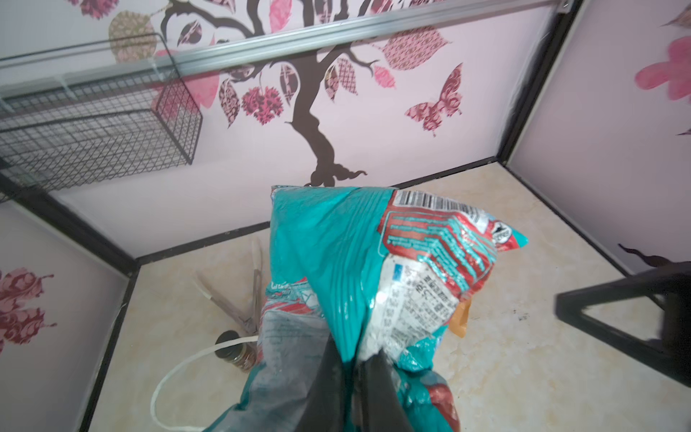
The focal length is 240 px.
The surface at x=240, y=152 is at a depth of 58.5 centimetres.
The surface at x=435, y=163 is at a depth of 80.2 centimetres.
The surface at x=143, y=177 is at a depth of 55.3 centimetres.
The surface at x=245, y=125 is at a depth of 54.8 centimetres.
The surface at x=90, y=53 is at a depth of 39.0 centimetres.
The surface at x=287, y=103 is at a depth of 54.5 centimetres.
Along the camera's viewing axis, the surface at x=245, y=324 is 51.3 centimetres out.
